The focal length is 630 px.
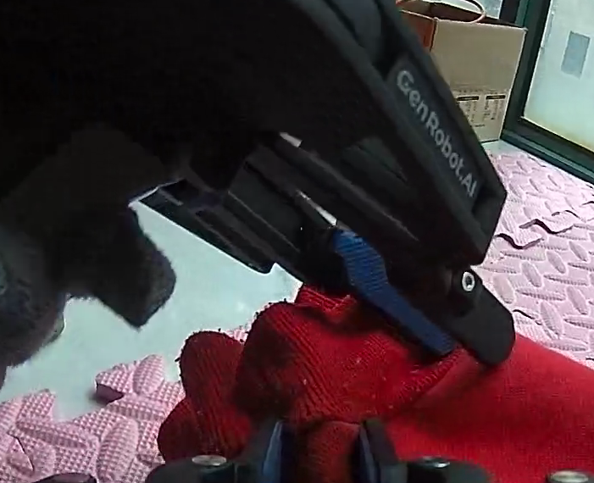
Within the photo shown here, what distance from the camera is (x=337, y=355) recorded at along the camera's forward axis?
0.165m

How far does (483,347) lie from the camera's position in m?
0.179

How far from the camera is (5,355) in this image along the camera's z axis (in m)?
0.106

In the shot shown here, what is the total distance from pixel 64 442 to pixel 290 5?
7.96 inches

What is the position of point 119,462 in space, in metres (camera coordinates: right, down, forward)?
(-0.069, 0.085, 0.227)

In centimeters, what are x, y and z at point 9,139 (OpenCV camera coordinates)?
(-5.6, -2.1, 11.4)

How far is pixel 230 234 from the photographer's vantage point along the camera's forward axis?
0.603 ft

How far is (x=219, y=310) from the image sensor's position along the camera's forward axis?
0.344m

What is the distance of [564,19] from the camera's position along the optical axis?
26.51 inches

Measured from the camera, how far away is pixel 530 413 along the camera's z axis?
7.10 inches

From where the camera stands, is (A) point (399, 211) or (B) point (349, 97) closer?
(B) point (349, 97)

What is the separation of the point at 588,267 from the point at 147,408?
33.9cm

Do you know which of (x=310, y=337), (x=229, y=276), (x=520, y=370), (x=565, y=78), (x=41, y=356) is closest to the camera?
(x=310, y=337)

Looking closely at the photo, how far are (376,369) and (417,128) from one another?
7.7 cm

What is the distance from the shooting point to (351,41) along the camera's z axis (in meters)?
0.096

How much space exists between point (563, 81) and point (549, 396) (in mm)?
619

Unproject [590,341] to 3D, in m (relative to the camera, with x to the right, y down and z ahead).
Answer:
(0.178, 0.059, 0.351)

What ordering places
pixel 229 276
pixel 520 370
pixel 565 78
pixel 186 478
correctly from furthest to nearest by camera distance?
1. pixel 565 78
2. pixel 229 276
3. pixel 520 370
4. pixel 186 478

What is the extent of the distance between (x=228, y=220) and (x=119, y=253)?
61 millimetres

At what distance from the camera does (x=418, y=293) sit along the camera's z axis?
6.27 inches

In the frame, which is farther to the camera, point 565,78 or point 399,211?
point 565,78

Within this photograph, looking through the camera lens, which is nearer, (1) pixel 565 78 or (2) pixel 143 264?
(2) pixel 143 264

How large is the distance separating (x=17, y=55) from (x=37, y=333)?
5.5 centimetres
